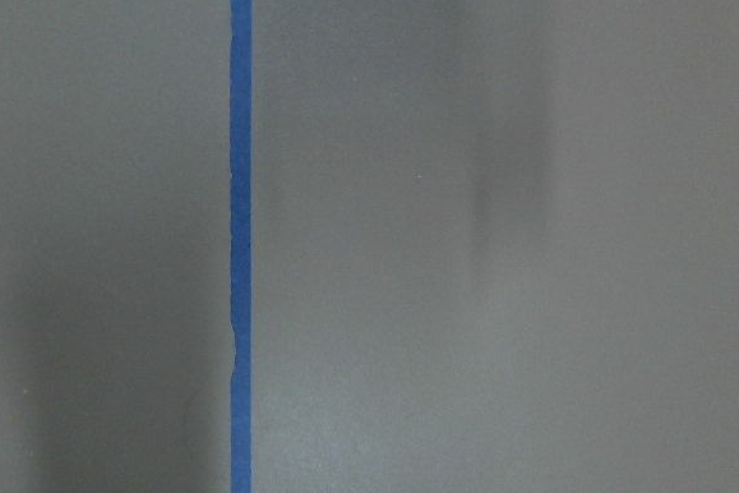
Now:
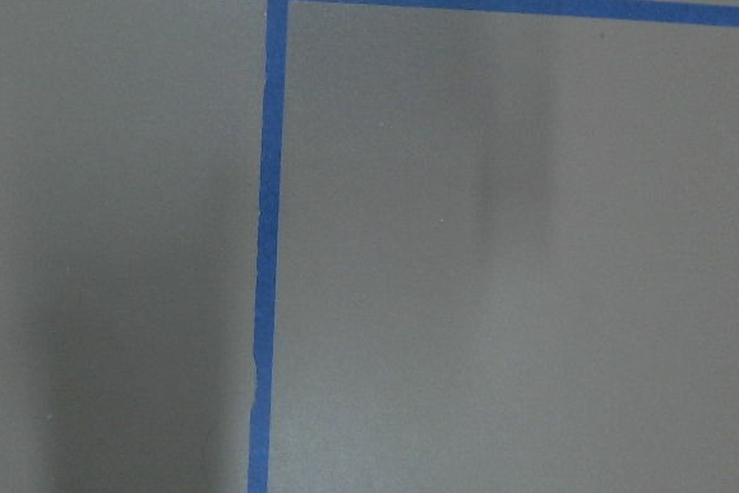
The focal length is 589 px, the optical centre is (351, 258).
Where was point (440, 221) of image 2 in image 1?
[426, 181]
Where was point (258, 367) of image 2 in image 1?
[236, 345]
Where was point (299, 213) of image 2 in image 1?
[273, 179]
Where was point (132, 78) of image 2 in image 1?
[88, 40]
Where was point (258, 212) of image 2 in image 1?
[229, 179]
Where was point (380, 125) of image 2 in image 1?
[357, 80]
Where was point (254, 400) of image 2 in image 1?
[234, 381]
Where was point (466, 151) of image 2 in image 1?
[450, 105]
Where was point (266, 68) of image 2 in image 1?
[231, 23]
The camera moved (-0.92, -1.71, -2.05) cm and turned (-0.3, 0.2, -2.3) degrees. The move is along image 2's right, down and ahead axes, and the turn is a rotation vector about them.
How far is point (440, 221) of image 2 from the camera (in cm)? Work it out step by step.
Same point in image 1: (426, 181)
Lens distortion: small
Without the rotation = (426, 181) rotated by (0.3, -0.2, 2.3) degrees = (427, 181)
Parallax in y = 181 - 221 = -40 px
Pixels from centre = 181 - 258 = -77 px
Depth = (focal length × move down - pixels from centre × move ahead) / parallax = (589 × (-1.71) - (-77) × (-2.05)) / (-40) = (-1007.19 - 157.85) / (-40) = -1165.04 / (-40) = 29.1 cm
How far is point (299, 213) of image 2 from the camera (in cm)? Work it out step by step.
Same point in image 1: (273, 179)
Lens distortion: small
Without the rotation = (273, 179) rotated by (0.3, -0.2, 2.3) degrees = (274, 173)
Parallax in y = 173 - 213 = -40 px
Pixels from centre = 173 - 258 = -85 px
Depth = (focal length × move down - pixels from centre × move ahead) / parallax = (589 × (-1.71) - (-85) × (-2.05)) / (-40) = (-1007.19 - 174.25) / (-40) = -1181.44 / (-40) = 29.5 cm
